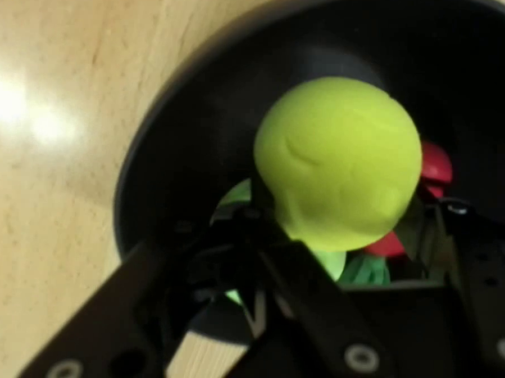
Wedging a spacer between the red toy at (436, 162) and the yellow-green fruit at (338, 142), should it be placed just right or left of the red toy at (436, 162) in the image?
left
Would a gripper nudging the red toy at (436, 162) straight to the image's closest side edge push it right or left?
right
